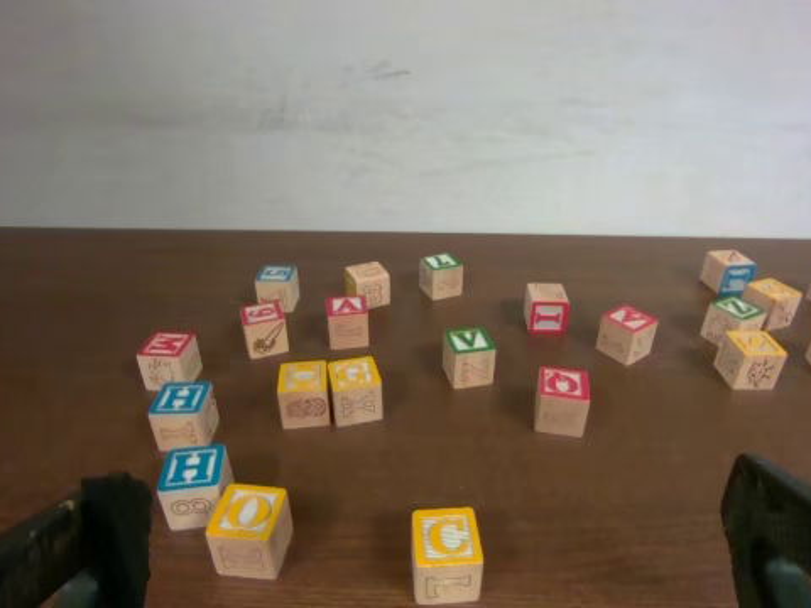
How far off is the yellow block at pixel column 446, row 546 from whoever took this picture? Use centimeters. 24.2 cm
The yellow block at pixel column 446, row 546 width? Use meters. 0.030 m
